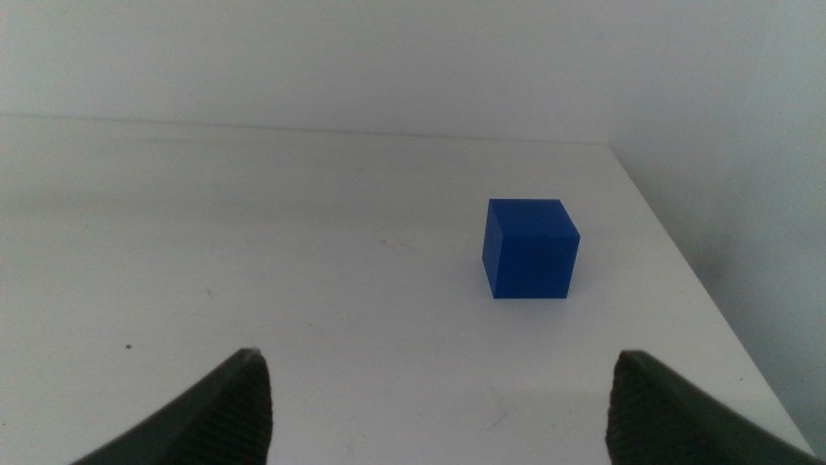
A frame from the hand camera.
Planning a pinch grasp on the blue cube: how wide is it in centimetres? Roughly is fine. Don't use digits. seven centimetres
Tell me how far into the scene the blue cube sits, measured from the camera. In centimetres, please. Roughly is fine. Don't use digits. thirty-eight centimetres
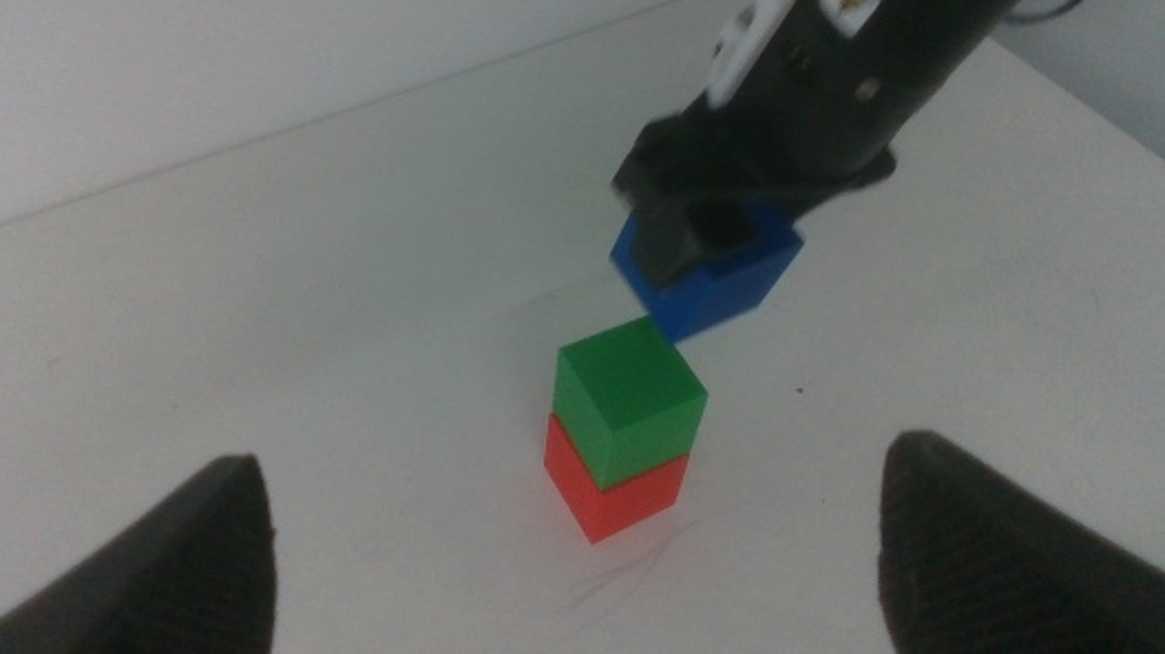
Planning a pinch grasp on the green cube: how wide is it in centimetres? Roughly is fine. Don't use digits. seven centimetres
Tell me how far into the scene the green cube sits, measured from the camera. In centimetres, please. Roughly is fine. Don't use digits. forty-four centimetres
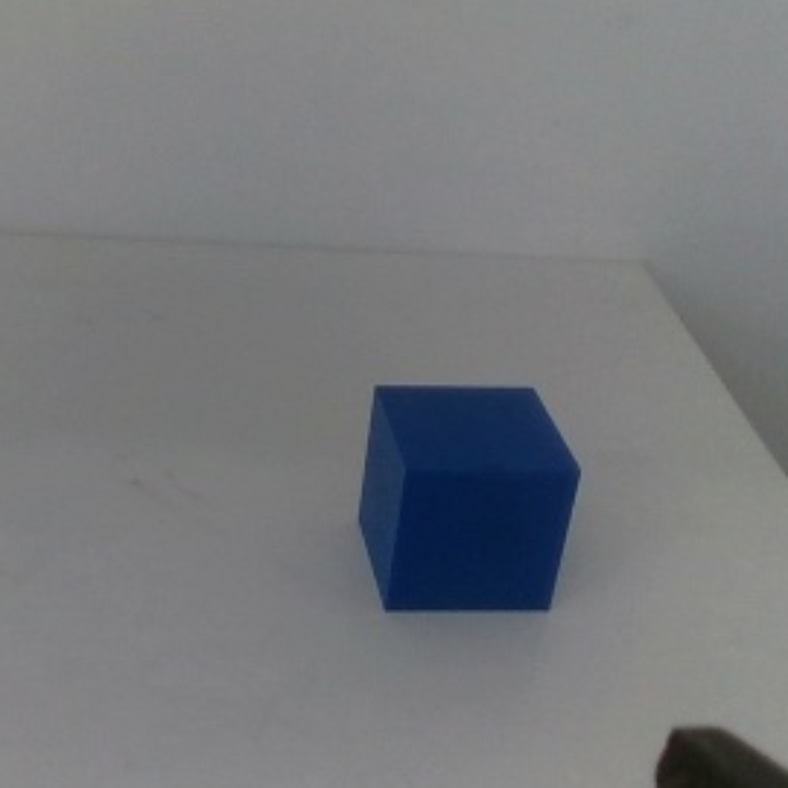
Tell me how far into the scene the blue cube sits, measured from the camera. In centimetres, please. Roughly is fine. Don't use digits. thirty-eight centimetres
